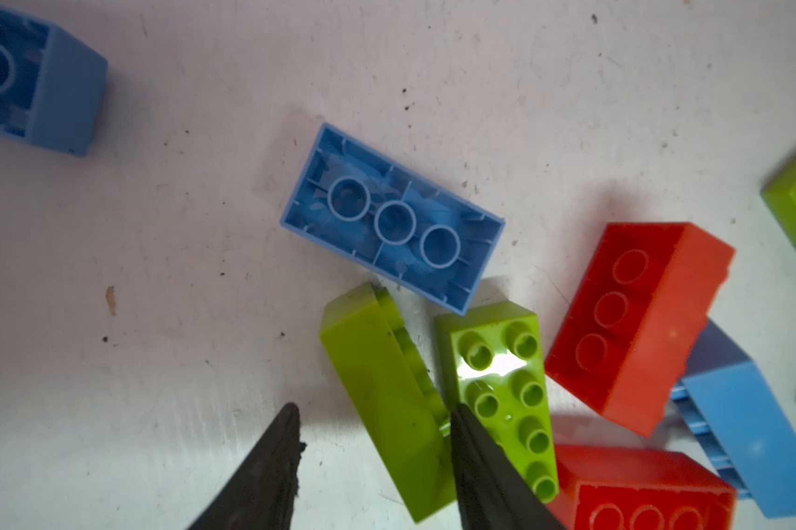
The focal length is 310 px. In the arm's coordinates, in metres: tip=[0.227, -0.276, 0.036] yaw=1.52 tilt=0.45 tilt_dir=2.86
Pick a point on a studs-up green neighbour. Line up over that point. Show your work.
Studs-up green neighbour: pixel (501, 383)
Going straight down, the gripper lands at: (372, 427)
Gap right in the picture ≈ 0.046 m
Gap up in the picture ≈ 0.006 m
Picture right, in the arm's axes = (cos(yaw), sin(yaw)) = (cos(1.52), sin(1.52)) = (0.051, 0.999)
Picture up, in the arm's axes = (-sin(yaw), cos(yaw)) = (-0.999, 0.051)
Move = gap right × picture right + gap up × picture up = 0.046 × (0.051, 0.999) + 0.006 × (-0.999, 0.051) = (-0.004, 0.046) m
Target = tip + move = (0.227, -0.276) + (-0.004, 0.046) = (0.223, -0.230) m
Distance to move = √((-0.004)² + 0.046²) = 0.046 m
Lined up to begin with (within 0.02 m)? 0.046 ≥ 0.02, so no
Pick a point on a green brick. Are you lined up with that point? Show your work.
Green brick: pixel (384, 407)
Going straight down, the gripper lands at: (372, 427)
Gap right in the picture ≈ 0.004 m
Gap up in the picture ≈ 0.006 m
Picture right, in the arm's axes = (cos(yaw), sin(yaw)) = (cos(1.52), sin(1.52)) = (0.051, 0.999)
Picture up, in the arm's axes = (-sin(yaw), cos(yaw)) = (-0.999, 0.051)
Move = gap right × picture right + gap up × picture up = 0.004 × (0.051, 0.999) + 0.006 × (-0.999, 0.051) = (-0.006, 0.004) m
Target = tip + move = (0.227, -0.276) + (-0.006, 0.004) = (0.221, -0.272) m
Distance to move = √((-0.006)² + 0.004²) = 0.007 m
Lined up (within 0.02 m)? 0.007 < 0.02, so yes
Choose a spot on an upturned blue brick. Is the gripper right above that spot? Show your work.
Upturned blue brick: pixel (392, 217)
Going straight down, the gripper lands at: (372, 427)
Gap right in the picture ≈ 0.008 m
Gap up in the picture ≈ 0.059 m
Picture right, in the arm's axes = (cos(yaw), sin(yaw)) = (cos(1.52), sin(1.52)) = (0.051, 0.999)
Picture up, in the arm's axes = (-sin(yaw), cos(yaw)) = (-0.999, 0.051)
Move = gap right × picture right + gap up × picture up = 0.008 × (0.051, 0.999) + 0.059 × (-0.999, 0.051) = (-0.059, 0.011) m
Target = tip + move = (0.227, -0.276) + (-0.059, 0.011) = (0.168, -0.265) m
Distance to move = √((-0.059)² + 0.011²) = 0.060 m
Lined up (within 0.02 m)? 0.060 ≥ 0.02, so no
